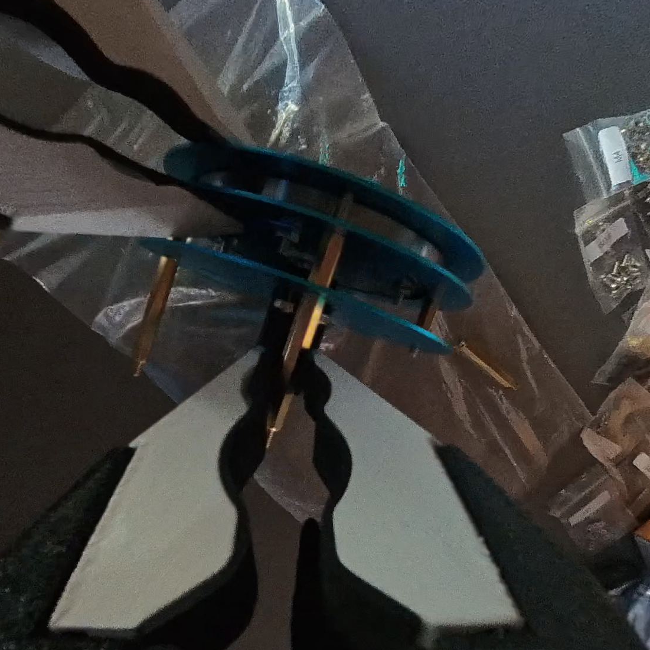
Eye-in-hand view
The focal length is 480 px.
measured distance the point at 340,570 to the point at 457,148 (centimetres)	24.7
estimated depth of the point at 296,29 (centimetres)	24.2
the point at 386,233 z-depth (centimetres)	14.4
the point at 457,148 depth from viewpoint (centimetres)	26.9
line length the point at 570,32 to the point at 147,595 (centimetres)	32.4
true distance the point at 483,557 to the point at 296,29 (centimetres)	24.2
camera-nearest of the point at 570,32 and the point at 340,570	point at 340,570
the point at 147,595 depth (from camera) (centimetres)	6.0
